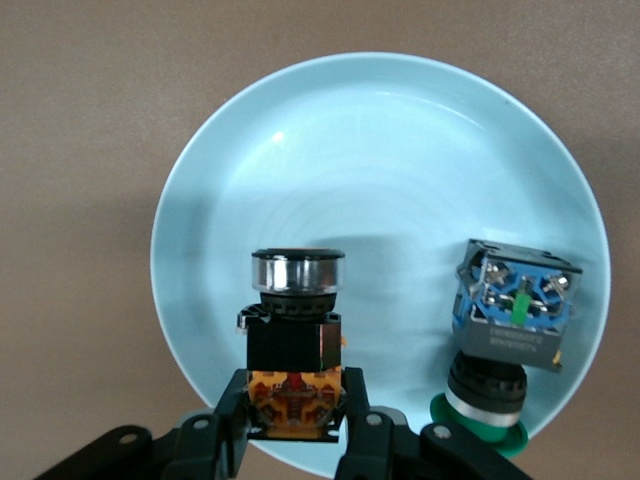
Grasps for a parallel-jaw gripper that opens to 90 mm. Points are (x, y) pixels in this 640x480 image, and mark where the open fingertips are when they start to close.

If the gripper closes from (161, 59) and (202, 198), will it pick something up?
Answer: No

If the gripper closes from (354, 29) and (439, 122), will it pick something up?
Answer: No

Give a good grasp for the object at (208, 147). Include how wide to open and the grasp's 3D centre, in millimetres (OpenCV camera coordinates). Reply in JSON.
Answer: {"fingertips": [[425, 277], [617, 357]], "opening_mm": 81, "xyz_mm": [80, 29, 157]}

